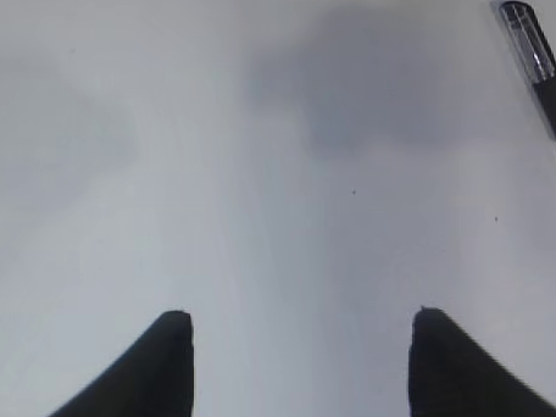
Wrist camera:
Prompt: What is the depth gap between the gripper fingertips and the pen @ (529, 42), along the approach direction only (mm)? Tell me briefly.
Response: About 176 millimetres, forward only.

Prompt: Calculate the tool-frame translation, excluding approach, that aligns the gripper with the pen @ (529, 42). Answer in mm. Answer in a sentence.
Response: The gripper should go 103 millimetres to the right and 40 millimetres up.

